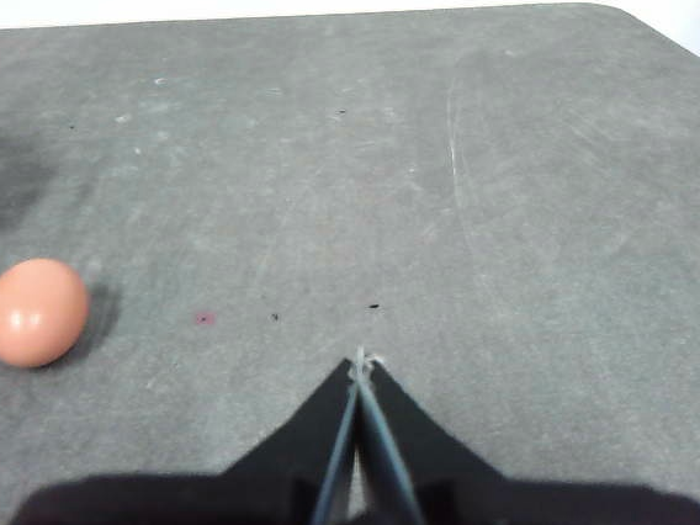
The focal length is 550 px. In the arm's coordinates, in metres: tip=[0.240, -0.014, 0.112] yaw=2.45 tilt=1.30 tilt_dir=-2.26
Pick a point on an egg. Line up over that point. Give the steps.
Egg: pixel (36, 307)
Spot straight below the gripper: below the image
Gap right in the image ≈ -0.147 m
Gap up in the image ≈ 0.096 m
Image right, in the arm's axes = (cos(yaw), sin(yaw)) = (cos(2.45), sin(2.45)) = (-0.770, 0.638)
Image up, in the arm's axes = (-sin(yaw), cos(yaw)) = (-0.638, -0.770)
Move = gap right × image right + gap up × image up = -0.147 × (-0.770, 0.638) + 0.096 × (-0.638, -0.770) = (0.052, -0.168) m
Target = tip + move = (0.240, -0.014) + (0.052, -0.168) = (0.292, -0.182) m
Distance to move = √(0.052² + (-0.168)²) = 0.176 m
Lined up already (within 0.02 m)? 0.176 ≥ 0.02, so no
